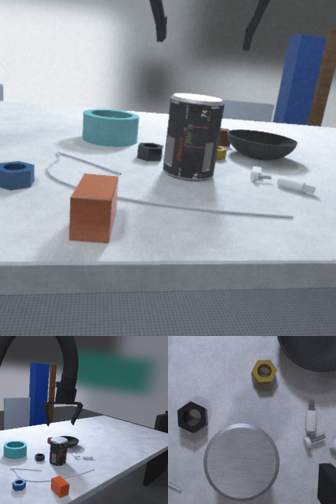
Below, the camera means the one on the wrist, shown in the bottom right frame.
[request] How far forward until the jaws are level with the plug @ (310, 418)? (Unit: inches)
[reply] 7 in
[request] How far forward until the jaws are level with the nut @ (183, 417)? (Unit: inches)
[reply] 7 in
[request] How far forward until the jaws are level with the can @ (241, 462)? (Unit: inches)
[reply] 3 in
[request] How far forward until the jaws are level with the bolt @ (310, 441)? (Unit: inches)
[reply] 6 in
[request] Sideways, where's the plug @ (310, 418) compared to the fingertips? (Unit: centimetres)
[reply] 10 cm right
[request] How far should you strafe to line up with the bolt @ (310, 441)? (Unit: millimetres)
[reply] 97 mm right
